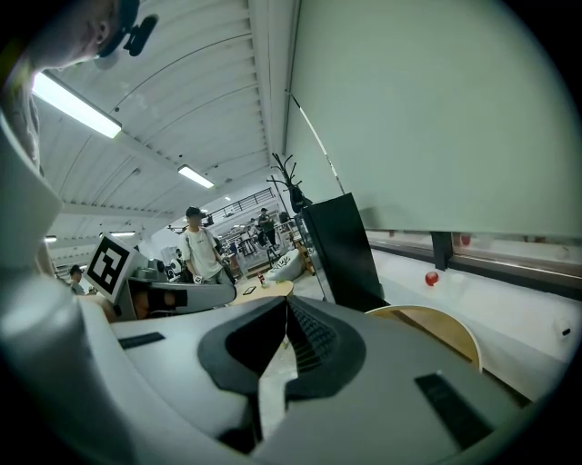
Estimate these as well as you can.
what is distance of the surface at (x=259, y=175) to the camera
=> In this image, the depth of the surface at (x=259, y=175) is roughly 410.2 cm.
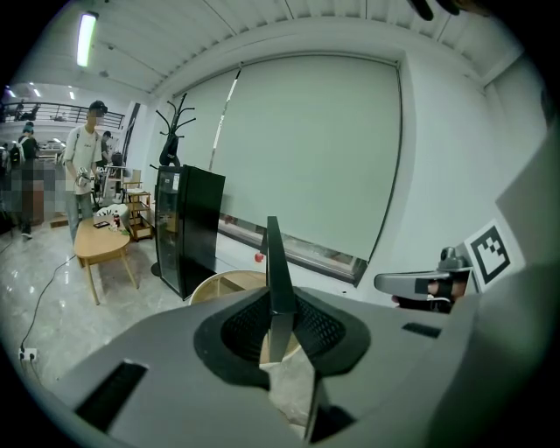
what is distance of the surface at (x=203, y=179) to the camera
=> In this image, the depth of the surface at (x=203, y=179) is roughly 82.9 cm.
